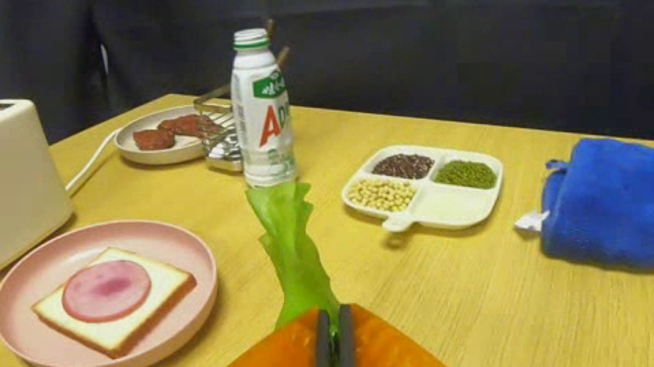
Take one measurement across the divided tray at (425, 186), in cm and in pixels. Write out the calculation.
Actual size ≈ 17.4 cm
Edges: (343, 189), (501, 189)
Apparent size = 501 − 343 = 158 px
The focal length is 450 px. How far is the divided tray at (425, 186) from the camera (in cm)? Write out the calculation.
Distance from the camera = focal length × actual size / apparent size = 450 × 17.4 / 158 = 49.6 cm
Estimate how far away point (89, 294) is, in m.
0.303
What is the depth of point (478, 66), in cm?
73.8
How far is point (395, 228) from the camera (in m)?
0.409
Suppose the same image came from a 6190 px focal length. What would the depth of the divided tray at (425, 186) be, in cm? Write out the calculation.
Distance from the camera = focal length × actual size / apparent size = 6190 × 17.4 / 158 = 681.7 cm
